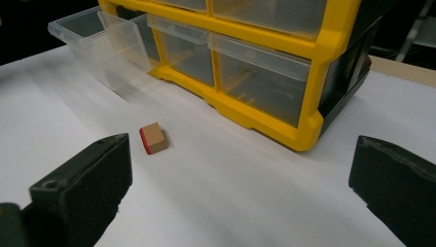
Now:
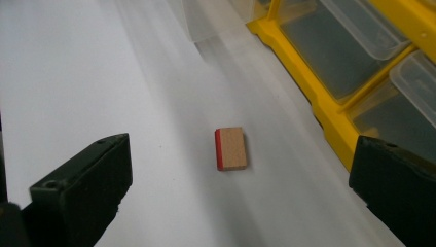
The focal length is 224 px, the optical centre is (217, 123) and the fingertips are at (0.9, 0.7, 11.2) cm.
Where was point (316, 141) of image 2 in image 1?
[215, 118]
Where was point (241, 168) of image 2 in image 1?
[164, 146]
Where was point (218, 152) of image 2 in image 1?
[144, 141]
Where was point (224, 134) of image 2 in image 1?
[146, 129]
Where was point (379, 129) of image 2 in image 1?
[246, 93]
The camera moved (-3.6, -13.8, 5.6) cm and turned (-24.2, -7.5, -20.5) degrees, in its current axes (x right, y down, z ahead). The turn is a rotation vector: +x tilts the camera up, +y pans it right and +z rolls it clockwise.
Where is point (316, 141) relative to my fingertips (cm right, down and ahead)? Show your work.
Match in image 1: (215, 118)
Lens distortion: small
With the camera's turn undone = (215, 118) rotated by (24.2, 7.5, 20.5) degrees = (266, 23)
Disparity in y = 23 - 141 = -118 px
Pixels from centre = 23 - 123 = -100 px
Depth = (focal length * move down - pixels from centre * move ahead) / disparity = (224 * (-13.8) - (-100) * 5.6) / (-118) = (-3091.2 - (-560)) / (-118) = -2531.2 / (-118) = 21.5 cm
Right of the camera = (x - centre x) * depth / focal length = (316 - 217) * 21.5 / 224 = 9.5 cm
Down from the camera = (y - centre y) * depth / focal length = (141 - 123) * 21.5 / 224 = 1.7 cm
Offset = (right, down, depth) - fingertips = (9.5, 1.7, 21.5) - (0.9, 0.7, 11.2) = (8.6, 1.0, 10.3) cm
Is that point where the fingertips would close? no
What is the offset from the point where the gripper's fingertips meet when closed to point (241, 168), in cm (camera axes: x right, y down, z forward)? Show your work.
Match in image 1: (164, 146)
Lens distortion: small
With the camera's turn undone = (164, 146) rotated by (24.2, 7.5, 20.5) degrees = (204, 35)
Disparity in y = 35 - 168 = -133 px
Pixels from centre = 35 - 123 = -88 px
Depth = (focal length * move down - pixels from centre * move ahead) / disparity = (224 * (-13.8) - (-88) * 5.6) / (-133) = (-3091.2 - (-492.8)) / (-133) = -2598.4 / (-133) = 19.5 cm
Right of the camera = (x - centre x) * depth / focal length = (241 - 217) * 19.5 / 224 = 2.1 cm
Down from the camera = (y - centre y) * depth / focal length = (168 - 123) * 19.5 / 224 = 3.9 cm
Offset = (right, down, depth) - fingertips = (2.1, 3.9, 19.5) - (0.9, 0.7, 11.2) = (1.2, 3.2, 8.3) cm
Is that point where the fingertips would close? no
